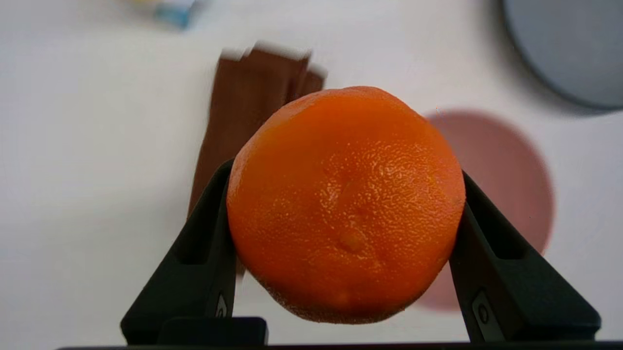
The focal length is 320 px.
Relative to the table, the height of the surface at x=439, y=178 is 21 cm.
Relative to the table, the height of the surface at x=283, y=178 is 21 cm.
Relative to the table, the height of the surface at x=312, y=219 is 21 cm.
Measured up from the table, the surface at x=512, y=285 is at 22 cm.
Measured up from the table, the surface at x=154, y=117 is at 0 cm.
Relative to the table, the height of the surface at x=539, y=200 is 6 cm.
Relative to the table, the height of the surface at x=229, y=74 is 3 cm.
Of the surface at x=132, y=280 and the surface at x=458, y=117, the surface at x=458, y=117 is higher.
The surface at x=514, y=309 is 22 cm above the table.
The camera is 29 cm above the table.
